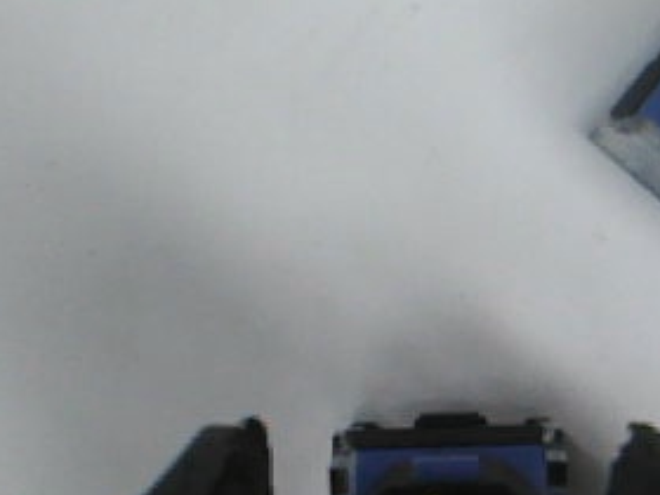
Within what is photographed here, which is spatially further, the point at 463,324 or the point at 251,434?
the point at 463,324

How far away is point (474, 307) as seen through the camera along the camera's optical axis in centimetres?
16.7

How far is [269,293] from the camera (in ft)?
0.541

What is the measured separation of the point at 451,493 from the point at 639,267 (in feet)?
0.168

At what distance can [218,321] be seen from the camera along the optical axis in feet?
0.540

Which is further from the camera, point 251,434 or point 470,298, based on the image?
point 470,298

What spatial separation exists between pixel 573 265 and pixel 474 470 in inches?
1.56

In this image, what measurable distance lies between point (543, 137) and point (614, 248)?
0.77 inches

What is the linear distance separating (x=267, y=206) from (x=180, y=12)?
29 millimetres

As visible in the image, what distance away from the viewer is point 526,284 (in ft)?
0.547

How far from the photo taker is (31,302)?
0.536 ft

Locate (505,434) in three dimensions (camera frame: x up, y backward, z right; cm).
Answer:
(-2.4, -14.9, 2.3)

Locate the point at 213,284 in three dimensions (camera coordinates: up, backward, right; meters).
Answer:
(-0.005, -0.164, -0.016)

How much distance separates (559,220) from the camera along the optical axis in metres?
0.166

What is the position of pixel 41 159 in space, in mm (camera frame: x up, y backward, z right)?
(12, -162, -39)

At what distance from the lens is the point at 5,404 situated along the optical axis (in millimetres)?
164

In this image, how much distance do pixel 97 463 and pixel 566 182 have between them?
77 millimetres

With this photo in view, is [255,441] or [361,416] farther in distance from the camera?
[361,416]

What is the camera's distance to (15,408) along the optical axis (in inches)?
6.45

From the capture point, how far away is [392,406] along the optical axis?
167 mm
